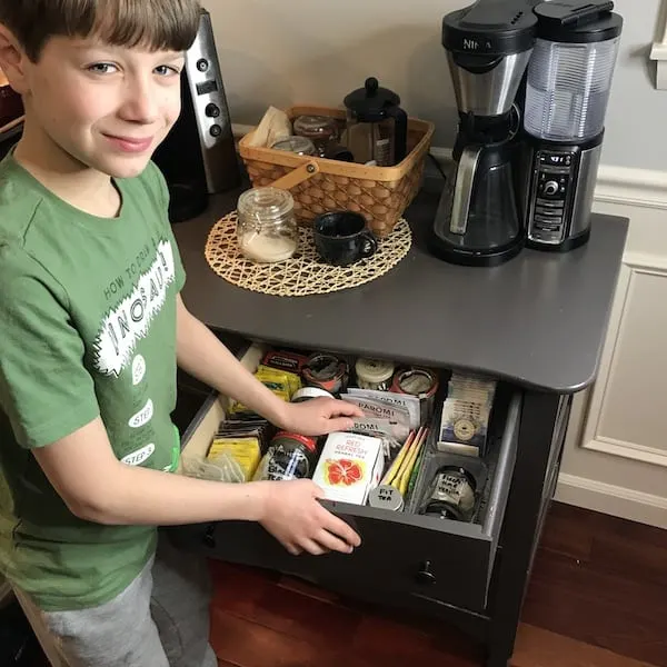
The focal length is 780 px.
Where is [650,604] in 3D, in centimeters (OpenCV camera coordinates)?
(61, 52, 151)

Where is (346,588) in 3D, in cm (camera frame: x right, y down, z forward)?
(2, 44, 135)

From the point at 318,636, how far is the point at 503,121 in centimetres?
99

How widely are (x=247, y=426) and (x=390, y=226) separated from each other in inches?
15.8

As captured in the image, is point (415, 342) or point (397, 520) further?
point (415, 342)

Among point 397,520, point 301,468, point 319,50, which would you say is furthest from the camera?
point 319,50

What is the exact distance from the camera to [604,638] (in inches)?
57.5

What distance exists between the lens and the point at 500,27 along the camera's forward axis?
104cm

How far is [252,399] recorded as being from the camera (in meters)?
1.11

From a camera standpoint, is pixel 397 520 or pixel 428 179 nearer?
pixel 397 520

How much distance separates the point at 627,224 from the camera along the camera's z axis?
1.29 metres

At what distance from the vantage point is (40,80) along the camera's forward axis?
70 centimetres

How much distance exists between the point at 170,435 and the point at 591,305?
61 centimetres

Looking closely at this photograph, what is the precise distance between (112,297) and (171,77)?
23 cm

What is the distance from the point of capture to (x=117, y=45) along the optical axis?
2.27 feet

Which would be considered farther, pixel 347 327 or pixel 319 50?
pixel 319 50

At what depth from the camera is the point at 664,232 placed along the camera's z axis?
132 cm

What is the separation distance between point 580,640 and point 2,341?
1.21 m

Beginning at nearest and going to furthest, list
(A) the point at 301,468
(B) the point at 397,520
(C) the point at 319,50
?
(B) the point at 397,520
(A) the point at 301,468
(C) the point at 319,50

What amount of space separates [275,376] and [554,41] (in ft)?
2.05

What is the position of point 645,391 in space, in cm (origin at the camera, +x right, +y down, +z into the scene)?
(60, 11, 150)

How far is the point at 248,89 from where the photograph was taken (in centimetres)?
149

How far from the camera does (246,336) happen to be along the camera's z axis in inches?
44.6
